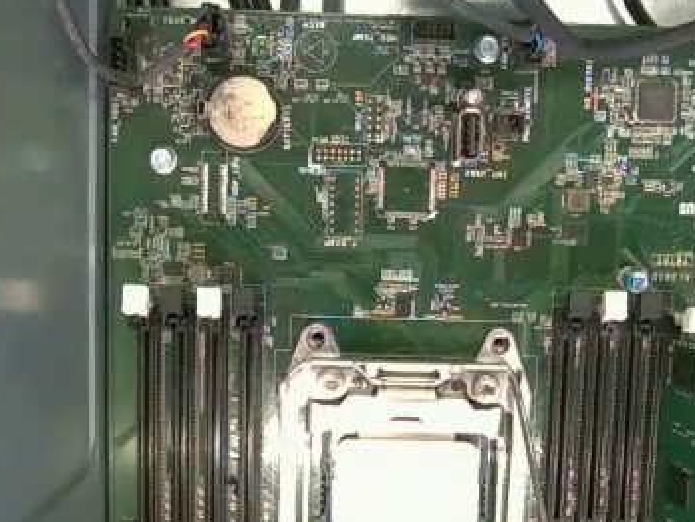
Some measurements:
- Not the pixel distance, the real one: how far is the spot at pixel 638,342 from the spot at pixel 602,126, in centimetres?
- ~6.5 cm
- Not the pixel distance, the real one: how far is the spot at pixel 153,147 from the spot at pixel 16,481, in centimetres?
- ~10.1 cm
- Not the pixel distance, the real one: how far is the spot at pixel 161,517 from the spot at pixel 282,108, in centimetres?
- ~12.9 cm
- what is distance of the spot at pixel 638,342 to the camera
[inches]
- Close to 9.1 in.
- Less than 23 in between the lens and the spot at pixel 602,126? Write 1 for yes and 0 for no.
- 1
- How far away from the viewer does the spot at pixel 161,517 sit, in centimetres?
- Close to 24.0 cm.
